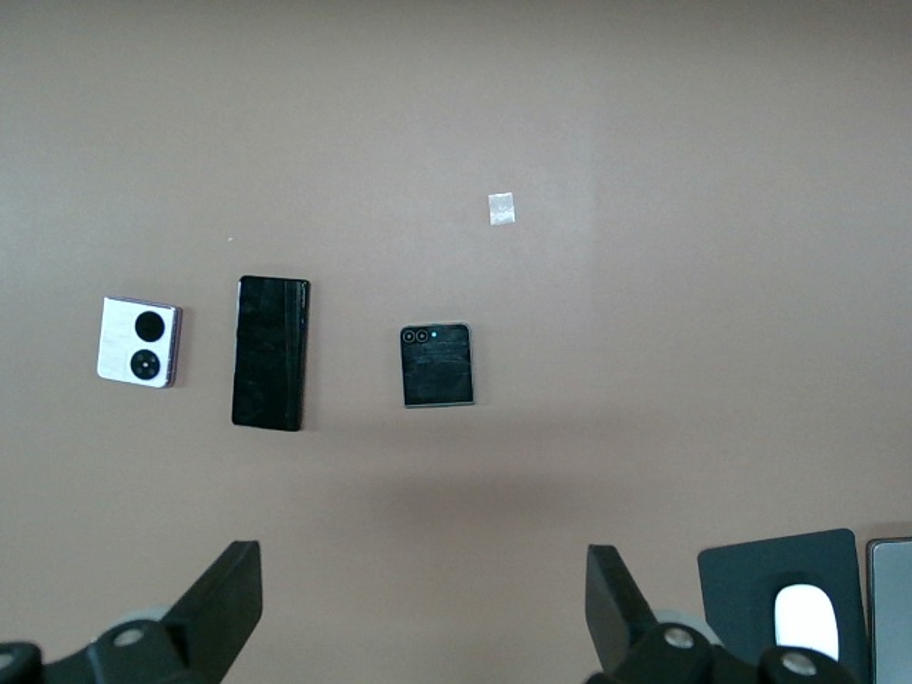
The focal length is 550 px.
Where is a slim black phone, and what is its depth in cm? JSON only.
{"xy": [274, 305], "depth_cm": 56.4}
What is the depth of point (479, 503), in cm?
58.4
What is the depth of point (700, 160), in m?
0.542
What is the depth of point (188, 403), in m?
0.588
